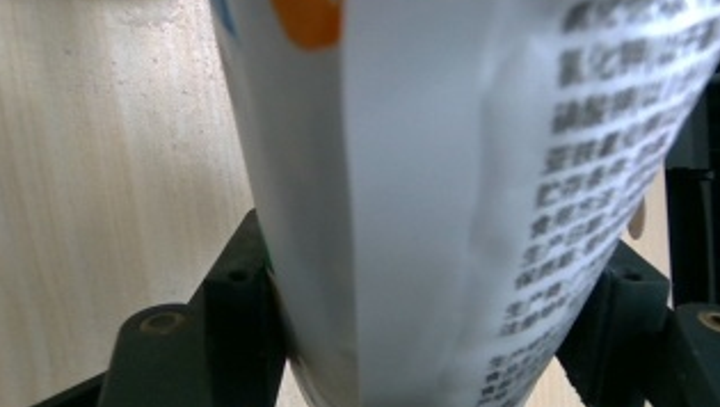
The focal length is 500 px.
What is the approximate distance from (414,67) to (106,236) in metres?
0.131

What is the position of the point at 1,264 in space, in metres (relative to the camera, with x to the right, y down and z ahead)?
(-0.092, 0.016, 0.127)

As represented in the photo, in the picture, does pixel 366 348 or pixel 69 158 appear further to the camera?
pixel 69 158

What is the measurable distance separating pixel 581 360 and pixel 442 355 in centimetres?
3.5

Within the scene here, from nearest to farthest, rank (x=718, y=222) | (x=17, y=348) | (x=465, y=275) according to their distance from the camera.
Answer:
(x=465, y=275), (x=17, y=348), (x=718, y=222)

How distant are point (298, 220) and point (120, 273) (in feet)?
0.366

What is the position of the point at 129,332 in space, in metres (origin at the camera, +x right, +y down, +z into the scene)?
(-0.031, 0.018, 0.068)

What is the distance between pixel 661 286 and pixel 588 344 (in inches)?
0.59

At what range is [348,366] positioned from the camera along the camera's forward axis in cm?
6.7

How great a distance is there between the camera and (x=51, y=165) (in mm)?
135

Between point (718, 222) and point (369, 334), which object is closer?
point (369, 334)

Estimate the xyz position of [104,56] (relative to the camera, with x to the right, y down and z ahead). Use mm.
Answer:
(-74, -43, 144)

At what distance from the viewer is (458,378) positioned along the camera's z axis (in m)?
0.066

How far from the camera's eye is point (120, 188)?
5.78 inches

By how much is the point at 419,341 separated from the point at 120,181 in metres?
0.119

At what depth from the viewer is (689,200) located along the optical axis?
1.151 metres

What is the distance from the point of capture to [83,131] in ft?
0.461

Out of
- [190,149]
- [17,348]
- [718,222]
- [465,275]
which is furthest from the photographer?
[718,222]

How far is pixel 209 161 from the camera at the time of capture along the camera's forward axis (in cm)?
16.5

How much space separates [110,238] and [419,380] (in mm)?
114

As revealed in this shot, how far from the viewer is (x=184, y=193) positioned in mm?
159

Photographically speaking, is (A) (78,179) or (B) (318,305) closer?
(B) (318,305)

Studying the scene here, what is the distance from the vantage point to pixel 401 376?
2.55 inches
